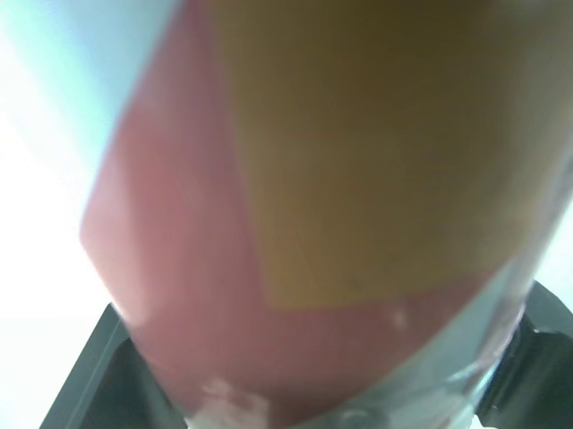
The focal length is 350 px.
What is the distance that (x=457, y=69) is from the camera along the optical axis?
0.043 m

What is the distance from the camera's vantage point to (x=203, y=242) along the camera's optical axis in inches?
2.11

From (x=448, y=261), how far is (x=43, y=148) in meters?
0.078

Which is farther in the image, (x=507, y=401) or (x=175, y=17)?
(x=507, y=401)

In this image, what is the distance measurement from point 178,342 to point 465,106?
0.060 m

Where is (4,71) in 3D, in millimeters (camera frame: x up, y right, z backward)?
(26, -51, -62)

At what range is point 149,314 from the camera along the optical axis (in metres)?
0.064

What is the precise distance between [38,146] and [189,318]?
0.048 metres

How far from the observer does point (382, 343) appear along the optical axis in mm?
57

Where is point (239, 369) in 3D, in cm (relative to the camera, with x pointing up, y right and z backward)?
(-2.7, -0.9, -6.1)

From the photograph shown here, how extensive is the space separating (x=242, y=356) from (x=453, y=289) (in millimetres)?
37

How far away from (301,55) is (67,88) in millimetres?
35

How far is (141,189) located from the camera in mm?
52

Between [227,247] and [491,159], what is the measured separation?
39 millimetres

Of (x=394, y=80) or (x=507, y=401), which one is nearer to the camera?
(x=394, y=80)

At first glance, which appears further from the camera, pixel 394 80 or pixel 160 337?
pixel 160 337

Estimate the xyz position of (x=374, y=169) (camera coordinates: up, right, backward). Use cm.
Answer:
(0.6, 1.1, -4.5)

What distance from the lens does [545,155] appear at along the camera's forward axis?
0.052 metres

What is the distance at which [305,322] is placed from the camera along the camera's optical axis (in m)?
0.055

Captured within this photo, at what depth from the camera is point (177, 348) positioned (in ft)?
0.212

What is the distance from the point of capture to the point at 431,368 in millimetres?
61
